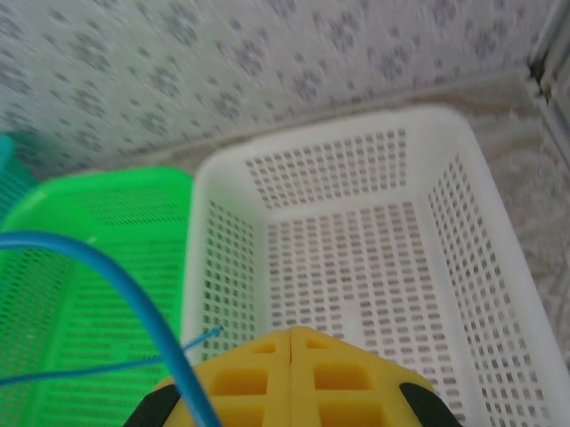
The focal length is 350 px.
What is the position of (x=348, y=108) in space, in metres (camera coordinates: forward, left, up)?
(0.494, -0.089, 0.151)

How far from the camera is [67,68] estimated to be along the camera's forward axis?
1.368 ft

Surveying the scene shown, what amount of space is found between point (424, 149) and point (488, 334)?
0.577 feet

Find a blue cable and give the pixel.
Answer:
(36, 238)

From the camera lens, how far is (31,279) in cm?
41.9

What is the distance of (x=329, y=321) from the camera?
1.170 ft

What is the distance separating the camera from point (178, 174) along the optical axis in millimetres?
375

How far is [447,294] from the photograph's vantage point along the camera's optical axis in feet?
1.09

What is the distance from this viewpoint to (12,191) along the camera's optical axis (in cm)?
46.5

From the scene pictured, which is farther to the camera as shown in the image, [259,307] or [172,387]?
[259,307]

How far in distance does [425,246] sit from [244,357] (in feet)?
1.07

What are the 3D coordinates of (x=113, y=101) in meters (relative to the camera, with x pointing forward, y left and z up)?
(0.470, 0.235, 0.153)

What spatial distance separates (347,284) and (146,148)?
1.283 ft

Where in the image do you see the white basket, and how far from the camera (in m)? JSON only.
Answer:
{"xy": [337, 128], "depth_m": 0.337}

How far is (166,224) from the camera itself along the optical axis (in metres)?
0.45

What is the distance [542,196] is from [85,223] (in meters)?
0.55

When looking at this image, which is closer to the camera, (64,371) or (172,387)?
(172,387)

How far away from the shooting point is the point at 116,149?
558 millimetres

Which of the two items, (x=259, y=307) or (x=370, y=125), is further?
(x=259, y=307)
